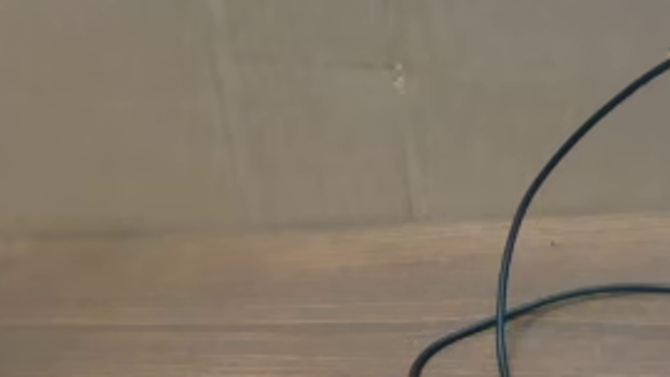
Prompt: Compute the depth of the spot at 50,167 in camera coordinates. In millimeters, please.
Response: Approximately 749mm

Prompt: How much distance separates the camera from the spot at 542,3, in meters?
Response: Approximately 0.572m

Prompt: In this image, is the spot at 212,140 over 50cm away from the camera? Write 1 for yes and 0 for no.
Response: 1

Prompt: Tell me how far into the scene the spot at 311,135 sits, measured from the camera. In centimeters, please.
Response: Approximately 65.9cm

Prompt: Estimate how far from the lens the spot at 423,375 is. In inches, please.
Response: Approximately 17.6in

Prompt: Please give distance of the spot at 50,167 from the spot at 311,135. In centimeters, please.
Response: Approximately 26.3cm

